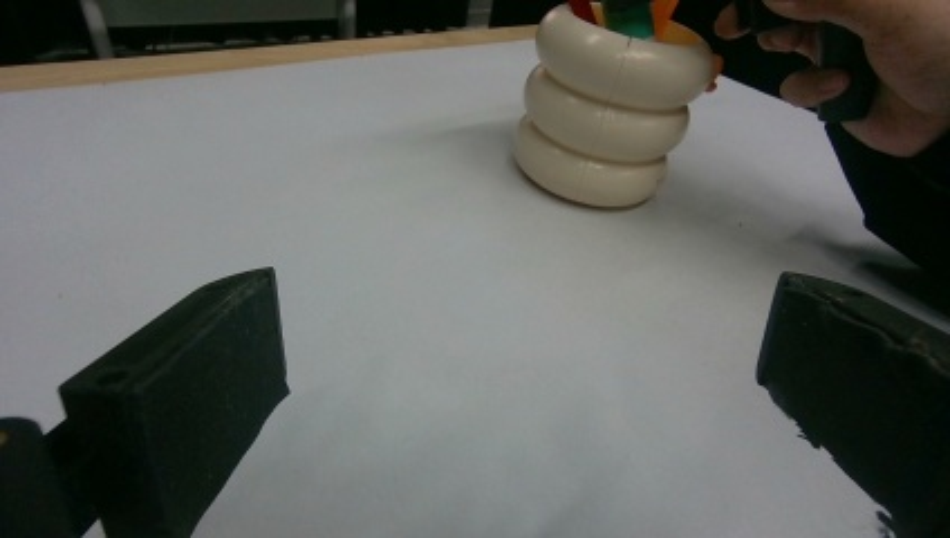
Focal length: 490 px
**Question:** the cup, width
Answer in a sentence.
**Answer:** To grasp the cup, the gripper must open about 9.6 cm.

